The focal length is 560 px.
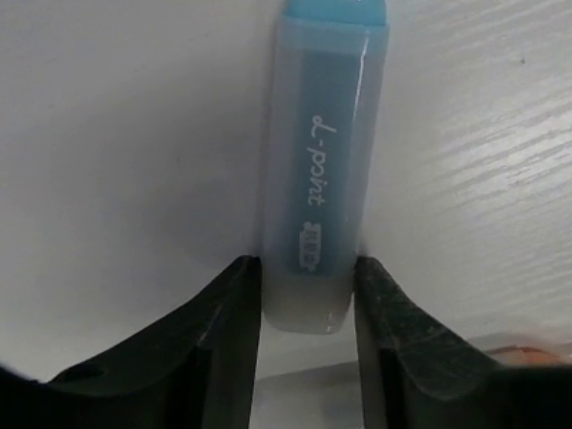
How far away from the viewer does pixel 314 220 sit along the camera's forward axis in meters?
0.13

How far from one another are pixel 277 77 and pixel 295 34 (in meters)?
0.01

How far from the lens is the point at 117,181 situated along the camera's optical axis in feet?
0.47

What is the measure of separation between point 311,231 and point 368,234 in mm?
19

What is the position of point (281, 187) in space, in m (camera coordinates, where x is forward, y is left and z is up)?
(0.131, 0.001, 0.006)

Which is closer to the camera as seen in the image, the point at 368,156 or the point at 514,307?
the point at 368,156

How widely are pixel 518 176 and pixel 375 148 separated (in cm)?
3.6

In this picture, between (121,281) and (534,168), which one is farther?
(121,281)

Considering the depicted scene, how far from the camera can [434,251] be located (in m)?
0.14

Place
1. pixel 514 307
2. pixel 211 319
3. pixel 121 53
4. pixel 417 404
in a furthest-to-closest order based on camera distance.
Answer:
pixel 514 307, pixel 121 53, pixel 211 319, pixel 417 404

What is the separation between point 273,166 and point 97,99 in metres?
0.04

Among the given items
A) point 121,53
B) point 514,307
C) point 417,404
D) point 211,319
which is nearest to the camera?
point 417,404

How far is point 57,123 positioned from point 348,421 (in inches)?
4.62

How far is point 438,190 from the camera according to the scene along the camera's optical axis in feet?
0.45

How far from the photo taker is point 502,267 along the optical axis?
0.14 metres

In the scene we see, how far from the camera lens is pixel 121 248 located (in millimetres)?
151

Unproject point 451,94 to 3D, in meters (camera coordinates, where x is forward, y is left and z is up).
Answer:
(0.126, -0.038, 0.028)

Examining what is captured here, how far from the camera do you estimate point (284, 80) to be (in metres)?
0.12

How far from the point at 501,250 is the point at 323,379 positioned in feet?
0.21

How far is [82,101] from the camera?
0.13 meters

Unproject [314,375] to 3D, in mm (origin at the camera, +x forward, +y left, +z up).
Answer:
(166, -9, -48)

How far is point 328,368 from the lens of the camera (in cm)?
16.4

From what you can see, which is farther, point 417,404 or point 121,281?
point 121,281
